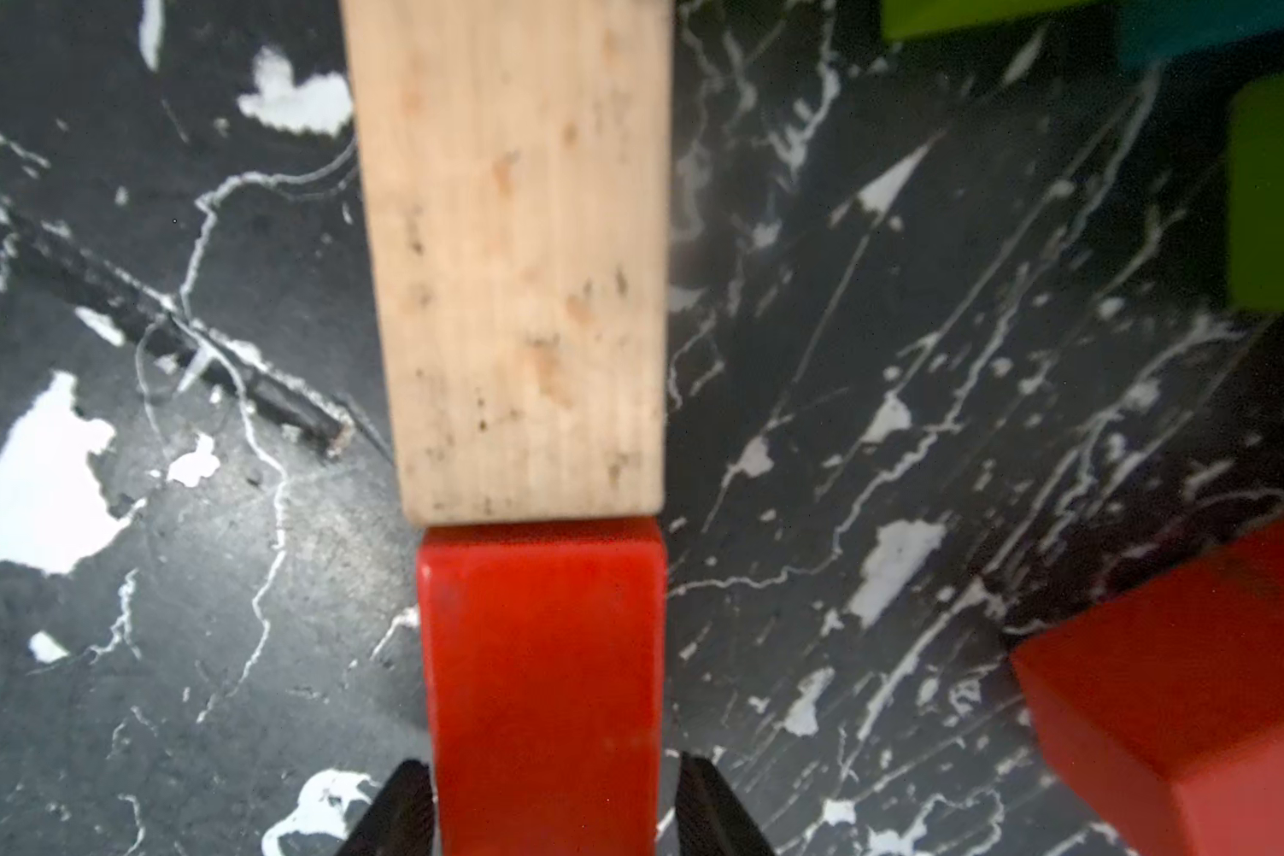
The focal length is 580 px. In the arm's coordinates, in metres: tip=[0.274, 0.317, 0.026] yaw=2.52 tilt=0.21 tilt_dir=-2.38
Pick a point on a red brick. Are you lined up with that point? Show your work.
Red brick: at (541, 697)
Going straight down, the gripper lands at: (564, 790)
Offset right in the picture ≈ -0.004 m
Offset up in the picture ≈ 0.028 m
Picture right, in the arm's axes = (cos(yaw), sin(yaw)) = (cos(2.52), sin(2.52)) = (-0.813, 0.582)
Picture up, in the arm's axes = (-sin(yaw), cos(yaw)) = (-0.582, -0.813)
Move = offset right × picture right + offset up × picture up = -0.004 × (-0.813, 0.582) + 0.028 × (-0.582, -0.813) = (-0.013, -0.025) m
Goal = tip + move = (0.274, 0.317) + (-0.013, -0.025) = (0.261, 0.292) m
Distance to move = √((-0.013)² + (-0.025)²) = 0.028 m
Lined up (within 0.02 m)? 0.028 ≥ 0.02, so no
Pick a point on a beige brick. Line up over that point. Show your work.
Beige brick: at (524, 236)
Going straight down, the gripper lands at: (564, 790)
Offset right in the picture ≈ -0.005 m
Offset up in the picture ≈ 0.079 m
Picture right, in the arm's axes = (cos(yaw), sin(yaw)) = (cos(2.52), sin(2.52)) = (-0.813, 0.582)
Picture up, in the arm's axes = (-sin(yaw), cos(yaw)) = (-0.582, -0.813)
Move = offset right × picture right + offset up × picture up = -0.005 × (-0.813, 0.582) + 0.079 × (-0.582, -0.813) = (-0.042, -0.067) m
Goal = tip + move = (0.274, 0.317) + (-0.042, -0.067) = (0.232, 0.250) m
Distance to move = √((-0.042)² + (-0.067)²) = 0.079 m
Lined up before the move (within 0.02 m)? 0.079 ≥ 0.02, so no
